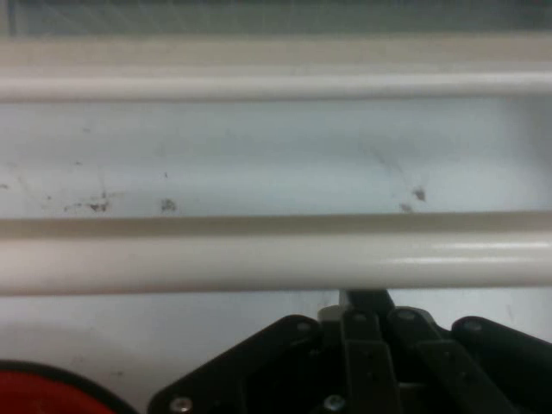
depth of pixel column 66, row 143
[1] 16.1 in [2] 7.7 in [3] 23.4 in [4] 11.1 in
4

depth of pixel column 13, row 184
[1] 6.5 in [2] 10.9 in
2

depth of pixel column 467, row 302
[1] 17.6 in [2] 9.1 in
2

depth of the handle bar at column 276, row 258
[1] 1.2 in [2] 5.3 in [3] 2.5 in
2

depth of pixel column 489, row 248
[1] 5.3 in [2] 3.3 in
1

